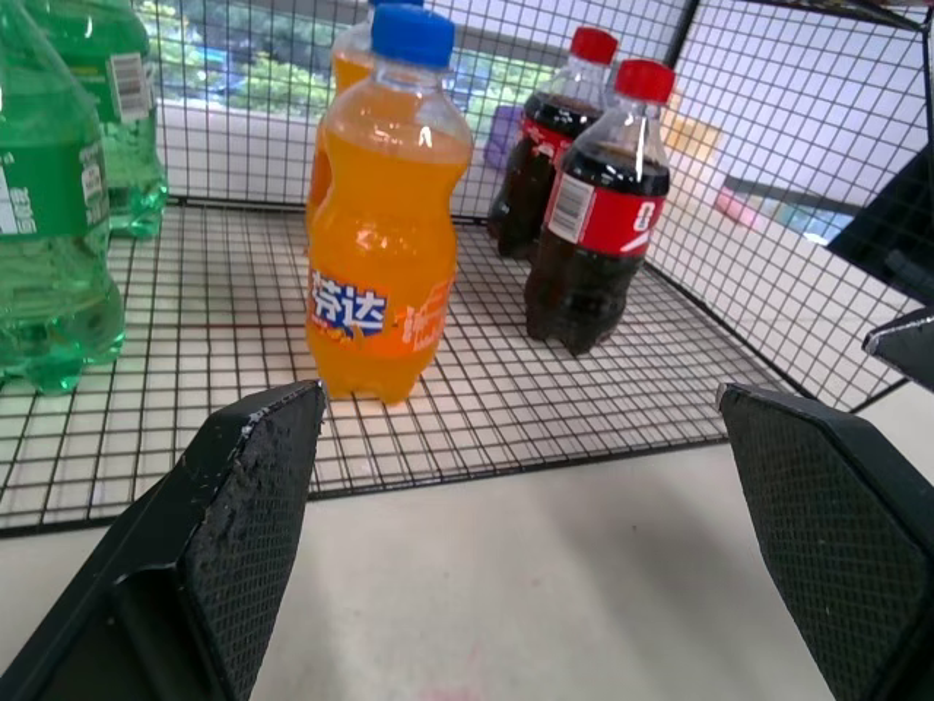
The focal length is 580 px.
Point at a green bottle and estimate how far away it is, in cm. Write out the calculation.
Pixel: (60, 298)
Opposite edges: (62, 62), (62, 390)
Span in the image = 390 − 62 = 328 px
True span ≈ 12.2 cm
Depth = focal length × true span ÷ span in the image = 580 × 12.2 ÷ 328 = 21.6 cm
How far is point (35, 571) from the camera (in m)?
0.17
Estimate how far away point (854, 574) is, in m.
0.07
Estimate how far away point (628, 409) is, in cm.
31.4
